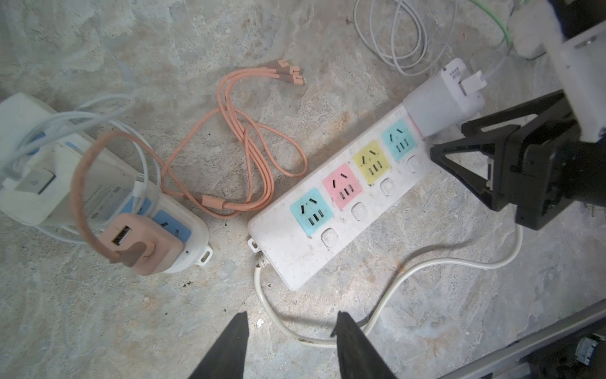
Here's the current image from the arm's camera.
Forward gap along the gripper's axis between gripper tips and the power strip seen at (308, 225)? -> The power strip seen at (308, 225): 4.6in.
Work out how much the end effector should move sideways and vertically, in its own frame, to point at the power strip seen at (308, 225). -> It's 0.7in right and 1.1in down in the gripper's frame.
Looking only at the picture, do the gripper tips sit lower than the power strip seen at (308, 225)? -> Yes.
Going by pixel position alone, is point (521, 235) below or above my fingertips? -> Point (521, 235) appears above the fingertips in the image.
